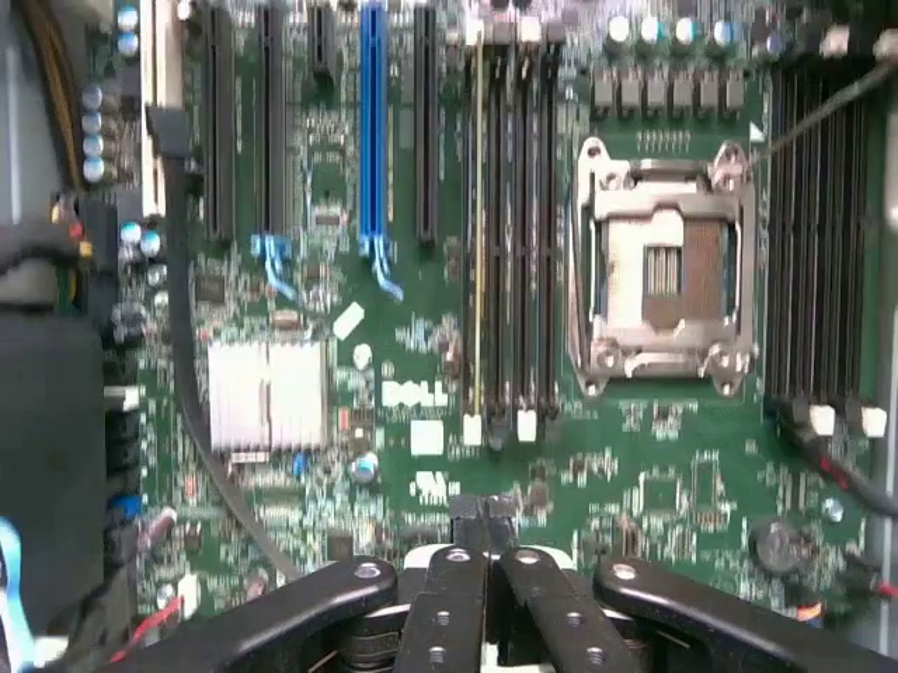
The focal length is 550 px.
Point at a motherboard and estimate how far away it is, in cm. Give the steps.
Position in the image: (503, 262)
Edges: (117, 307), (874, 307)
Apparent size = 874 - 117 = 757 px
True size ≈ 30.9 cm
Depth = focal length * true size / apparent size = 550 * 30.9 / 757 = 22.5 cm
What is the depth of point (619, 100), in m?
0.219
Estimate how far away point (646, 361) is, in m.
0.221
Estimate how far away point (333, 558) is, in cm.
22.8
